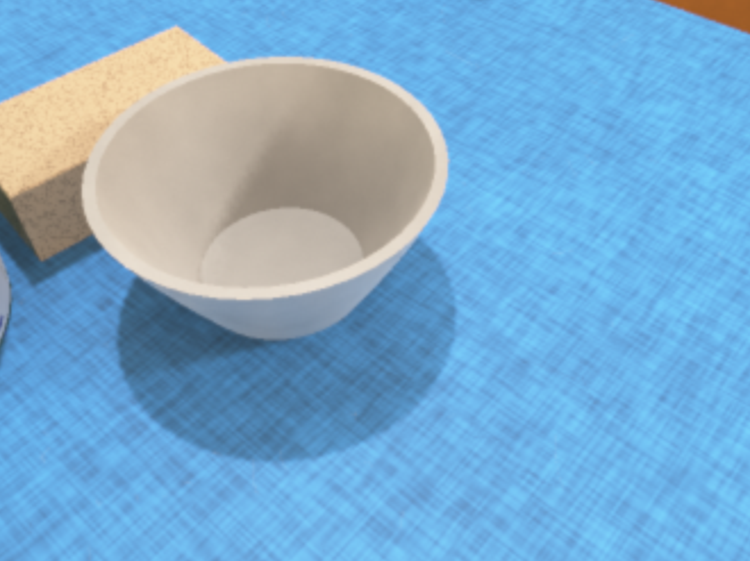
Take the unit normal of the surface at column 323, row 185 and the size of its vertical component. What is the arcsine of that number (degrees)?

28°

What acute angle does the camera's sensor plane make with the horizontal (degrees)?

41°

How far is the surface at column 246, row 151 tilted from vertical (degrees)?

26°

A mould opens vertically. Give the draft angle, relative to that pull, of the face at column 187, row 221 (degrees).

27°

